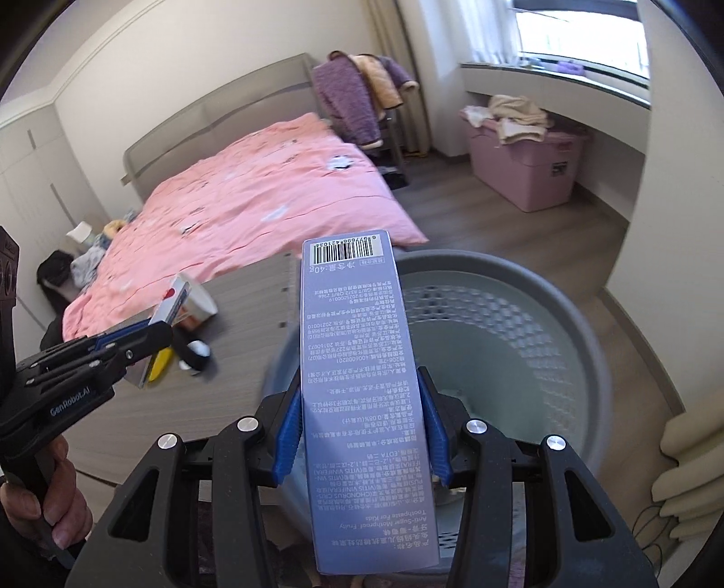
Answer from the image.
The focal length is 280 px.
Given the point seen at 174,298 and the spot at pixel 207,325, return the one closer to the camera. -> the point seen at 174,298
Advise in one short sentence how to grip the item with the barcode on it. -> Hold it gently by its sides so the thin cardboard isn't crushed.
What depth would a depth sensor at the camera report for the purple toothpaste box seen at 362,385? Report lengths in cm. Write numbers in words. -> ten centimetres
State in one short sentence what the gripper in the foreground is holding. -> The gripper is holding a long purple box printed with small text.
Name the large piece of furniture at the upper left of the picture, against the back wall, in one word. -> Bed
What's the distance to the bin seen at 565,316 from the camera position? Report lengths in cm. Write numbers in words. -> eighteen centimetres
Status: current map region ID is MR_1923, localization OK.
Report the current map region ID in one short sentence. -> The current map region ID is MR_1923.
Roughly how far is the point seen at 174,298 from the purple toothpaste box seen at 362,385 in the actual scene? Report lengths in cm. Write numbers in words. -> fifteen centimetres
